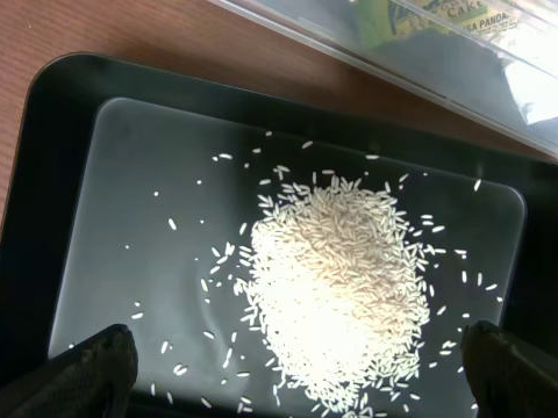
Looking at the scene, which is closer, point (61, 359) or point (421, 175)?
point (61, 359)

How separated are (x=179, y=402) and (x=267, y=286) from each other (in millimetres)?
83

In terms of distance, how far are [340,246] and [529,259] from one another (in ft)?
0.351

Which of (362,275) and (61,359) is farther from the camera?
(362,275)

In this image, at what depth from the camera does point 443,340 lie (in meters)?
0.213

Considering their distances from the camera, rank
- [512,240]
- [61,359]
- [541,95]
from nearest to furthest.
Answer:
[61,359]
[541,95]
[512,240]

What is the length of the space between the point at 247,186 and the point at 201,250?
43 mm

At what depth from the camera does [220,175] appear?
0.690 ft

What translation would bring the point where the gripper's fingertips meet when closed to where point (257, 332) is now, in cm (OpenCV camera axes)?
(-1.5, 3.6, 11.8)

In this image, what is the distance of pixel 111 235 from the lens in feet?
0.695

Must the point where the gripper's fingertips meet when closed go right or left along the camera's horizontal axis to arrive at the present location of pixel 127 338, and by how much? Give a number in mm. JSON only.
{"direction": "left", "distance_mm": 42}

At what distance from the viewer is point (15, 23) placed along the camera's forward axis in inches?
8.31

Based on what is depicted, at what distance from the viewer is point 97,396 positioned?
84 mm

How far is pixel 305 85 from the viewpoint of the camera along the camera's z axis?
21.0 centimetres

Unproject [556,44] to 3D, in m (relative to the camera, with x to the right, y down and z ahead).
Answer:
(0.137, -0.081, 0.178)

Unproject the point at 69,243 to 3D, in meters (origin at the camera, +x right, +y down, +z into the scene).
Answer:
(-0.115, 0.019, 0.212)

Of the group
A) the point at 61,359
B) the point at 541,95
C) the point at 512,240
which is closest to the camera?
the point at 61,359

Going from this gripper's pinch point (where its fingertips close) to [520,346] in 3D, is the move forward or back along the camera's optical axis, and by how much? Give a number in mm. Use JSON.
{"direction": "back", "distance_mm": 22}

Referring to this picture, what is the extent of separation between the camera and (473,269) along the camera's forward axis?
0.694 feet

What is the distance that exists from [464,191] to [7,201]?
0.751ft

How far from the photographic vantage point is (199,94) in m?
0.186

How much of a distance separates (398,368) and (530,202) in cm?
12.1

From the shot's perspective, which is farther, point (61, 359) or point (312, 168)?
point (312, 168)

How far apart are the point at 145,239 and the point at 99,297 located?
42 mm

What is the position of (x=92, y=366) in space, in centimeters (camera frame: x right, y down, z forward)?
(-3.9, 3.3, 8.1)

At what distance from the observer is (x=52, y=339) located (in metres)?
0.214

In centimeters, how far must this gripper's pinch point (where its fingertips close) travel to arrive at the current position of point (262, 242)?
11.8
